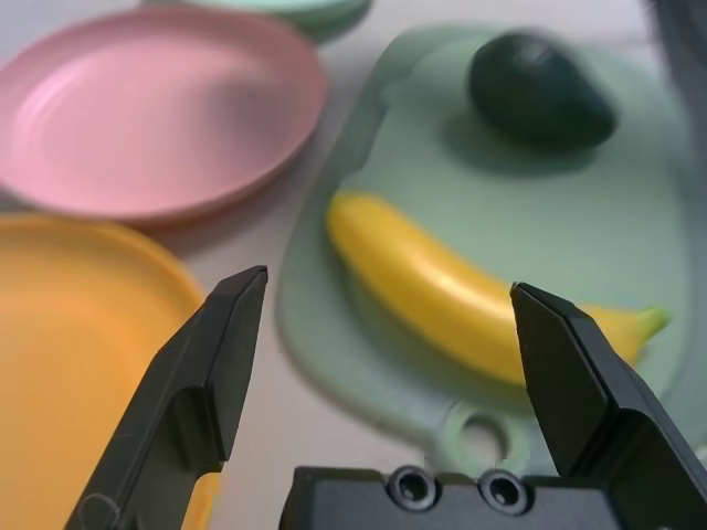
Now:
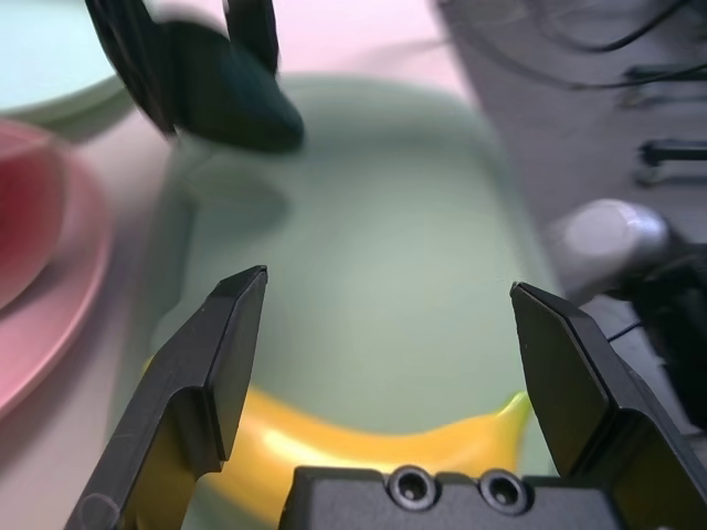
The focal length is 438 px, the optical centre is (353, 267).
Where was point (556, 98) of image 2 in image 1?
out of view
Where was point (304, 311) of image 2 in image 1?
[460, 208]
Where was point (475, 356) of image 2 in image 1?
[614, 285]
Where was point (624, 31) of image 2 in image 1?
out of view
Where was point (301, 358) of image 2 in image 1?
[450, 241]
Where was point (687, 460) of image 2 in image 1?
on the gripper
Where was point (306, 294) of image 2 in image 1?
[465, 196]
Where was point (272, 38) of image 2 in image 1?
out of view
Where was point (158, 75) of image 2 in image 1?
out of view
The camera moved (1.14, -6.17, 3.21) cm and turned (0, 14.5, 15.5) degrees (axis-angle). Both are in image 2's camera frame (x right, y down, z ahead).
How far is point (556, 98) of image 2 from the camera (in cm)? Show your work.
In image 1: out of view, so can't triangulate
Depth ≈ 163.3 cm
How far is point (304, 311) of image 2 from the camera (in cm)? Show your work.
In image 1: (460, 208)
Lens distortion: small
Without the rotation = (460, 208) rotated by (0, -14.5, -15.5) degrees = (329, 198)
Parallax in y = 198 − 311 = -113 px
Pixels from centre = 198 − 267 = -69 px
Depth = (focal length × move down − pixels from centre × move ahead) ÷ parallax = (438 × (-6.17) − (-69) × 3.21) ÷ (-113) = (-2702.46 − (-221.49)) ÷ (-113) = -2480.97 ÷ (-113) = 22.0 cm
